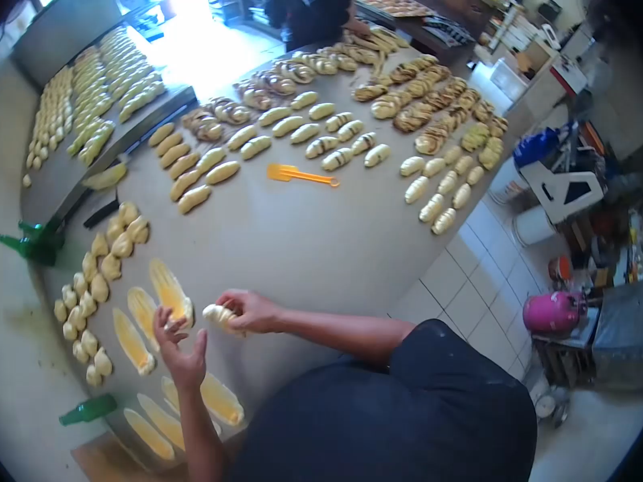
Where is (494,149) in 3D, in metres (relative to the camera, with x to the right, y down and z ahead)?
(0.636, -0.333, 0.693)

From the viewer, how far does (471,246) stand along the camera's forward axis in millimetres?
1528

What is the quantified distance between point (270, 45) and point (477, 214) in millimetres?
3470

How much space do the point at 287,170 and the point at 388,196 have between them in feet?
0.93

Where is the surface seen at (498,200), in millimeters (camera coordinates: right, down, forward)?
(1376, -318, 1534)

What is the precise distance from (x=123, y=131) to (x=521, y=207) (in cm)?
247.7

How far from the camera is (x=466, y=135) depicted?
2.324ft

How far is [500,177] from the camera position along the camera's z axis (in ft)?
4.78

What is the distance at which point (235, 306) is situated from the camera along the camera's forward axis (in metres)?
0.48

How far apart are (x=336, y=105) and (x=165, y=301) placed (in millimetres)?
810

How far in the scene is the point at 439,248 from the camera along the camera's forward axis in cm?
65.1

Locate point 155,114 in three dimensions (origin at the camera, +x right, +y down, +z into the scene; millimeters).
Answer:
(-560, -436, 615)

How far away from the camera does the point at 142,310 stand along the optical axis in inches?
19.69

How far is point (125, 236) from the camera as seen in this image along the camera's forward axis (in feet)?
1.73

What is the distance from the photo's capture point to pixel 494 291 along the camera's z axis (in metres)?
1.47

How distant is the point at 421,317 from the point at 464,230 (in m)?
0.69

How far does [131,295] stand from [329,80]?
0.98 metres

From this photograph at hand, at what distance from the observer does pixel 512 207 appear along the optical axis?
5.037ft
